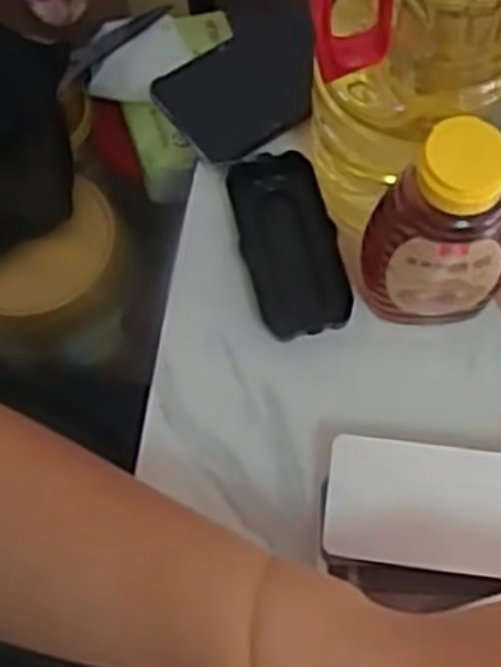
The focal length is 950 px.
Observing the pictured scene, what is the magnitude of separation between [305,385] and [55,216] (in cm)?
26.2

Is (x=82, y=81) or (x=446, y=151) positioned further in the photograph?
(x=82, y=81)

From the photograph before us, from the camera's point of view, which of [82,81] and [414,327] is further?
[82,81]

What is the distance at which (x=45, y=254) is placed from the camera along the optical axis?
68.3cm

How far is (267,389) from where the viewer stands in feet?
1.74

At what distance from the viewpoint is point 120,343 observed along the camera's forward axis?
77.3cm

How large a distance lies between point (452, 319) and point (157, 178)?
27.8cm

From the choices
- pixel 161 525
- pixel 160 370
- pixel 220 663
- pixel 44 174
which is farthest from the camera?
pixel 44 174

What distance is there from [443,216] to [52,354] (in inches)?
14.58

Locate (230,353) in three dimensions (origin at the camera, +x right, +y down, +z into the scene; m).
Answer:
(-0.011, 0.010, 0.539)

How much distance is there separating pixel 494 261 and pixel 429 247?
4.0 centimetres

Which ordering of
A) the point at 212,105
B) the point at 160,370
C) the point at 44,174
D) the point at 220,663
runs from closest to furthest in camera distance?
the point at 220,663 → the point at 160,370 → the point at 212,105 → the point at 44,174

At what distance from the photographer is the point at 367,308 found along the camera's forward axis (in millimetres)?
541

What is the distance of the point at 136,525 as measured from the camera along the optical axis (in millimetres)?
386

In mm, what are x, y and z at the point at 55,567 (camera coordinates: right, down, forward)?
(-74, 89, 386)

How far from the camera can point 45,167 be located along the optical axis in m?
0.69

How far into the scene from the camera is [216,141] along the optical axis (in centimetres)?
57.2

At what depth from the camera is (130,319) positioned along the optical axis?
775 mm

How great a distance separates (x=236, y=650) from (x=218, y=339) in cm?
22.4

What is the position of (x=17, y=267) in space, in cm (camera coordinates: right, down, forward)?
(-16.0, -4.7, 67.4)

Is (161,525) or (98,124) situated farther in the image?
(98,124)

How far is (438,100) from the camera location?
443 mm

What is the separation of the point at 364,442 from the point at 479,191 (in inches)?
5.62
